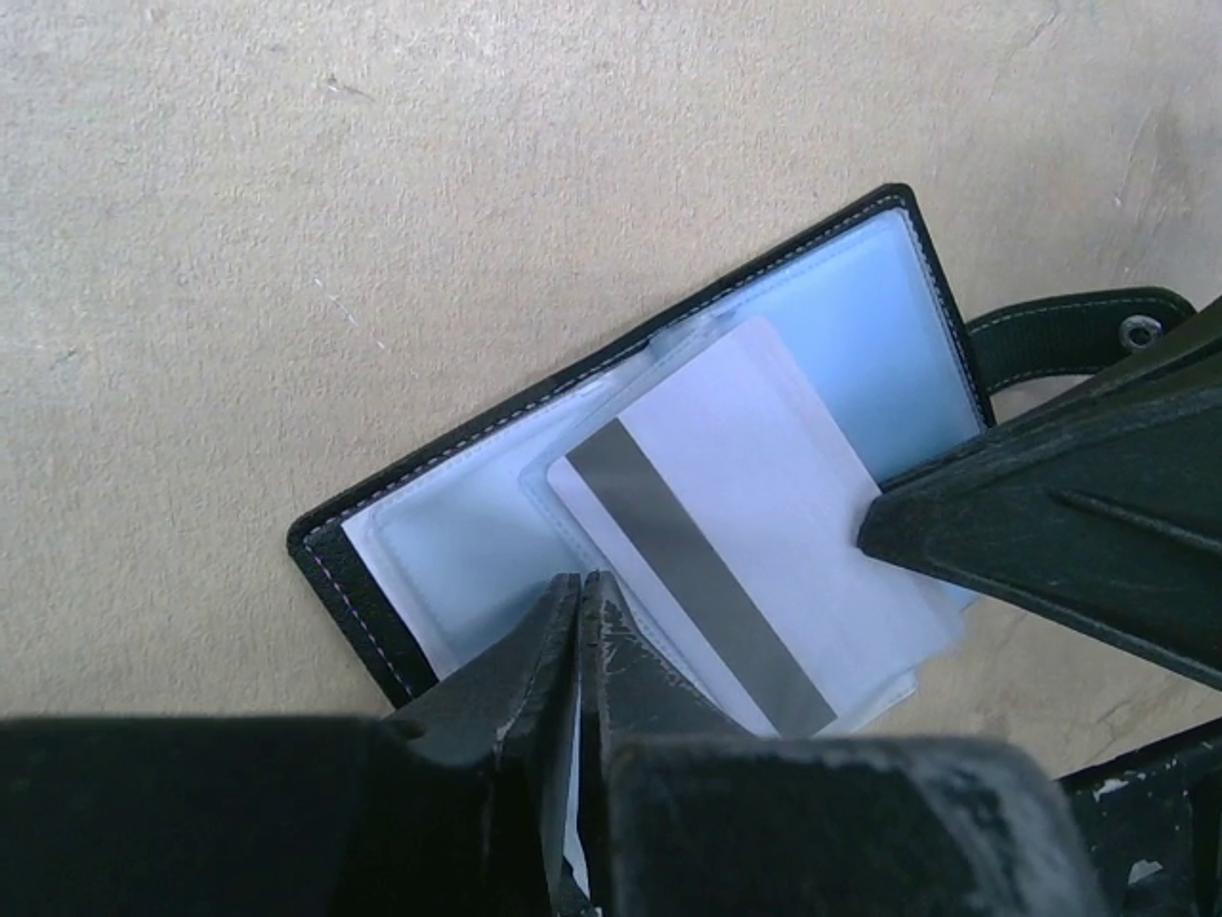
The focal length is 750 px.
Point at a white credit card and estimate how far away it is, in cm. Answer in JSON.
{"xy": [722, 495], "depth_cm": 15.4}
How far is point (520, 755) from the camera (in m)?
0.06
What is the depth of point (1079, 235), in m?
0.21
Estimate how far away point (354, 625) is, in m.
0.14
